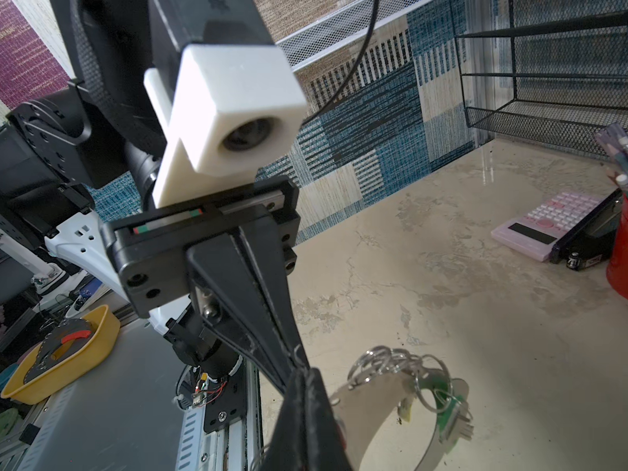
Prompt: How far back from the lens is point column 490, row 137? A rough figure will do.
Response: The camera is 72 cm from point column 490, row 137.

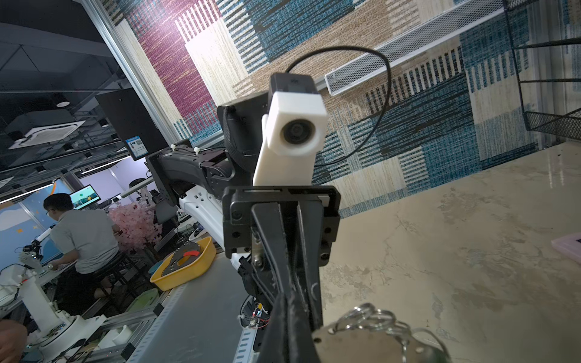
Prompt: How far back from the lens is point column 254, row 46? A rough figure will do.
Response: The camera is 59 cm from point column 254, row 46.

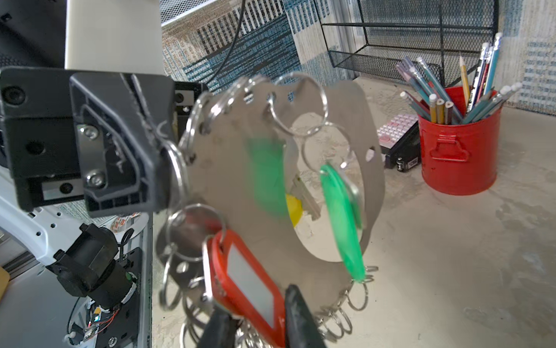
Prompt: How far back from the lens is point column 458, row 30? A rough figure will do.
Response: The camera is 50 cm from point column 458, row 30.

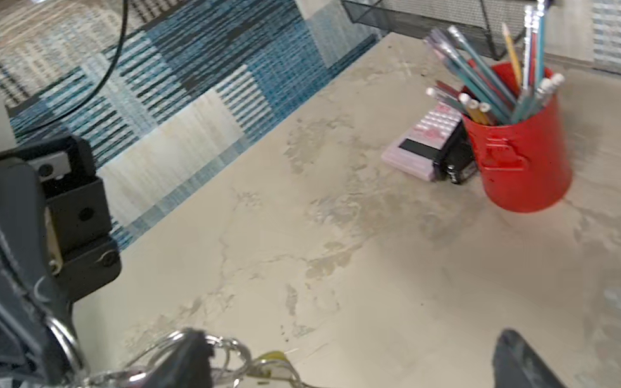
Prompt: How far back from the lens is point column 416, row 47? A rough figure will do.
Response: The camera is 73 cm from point column 416, row 47.

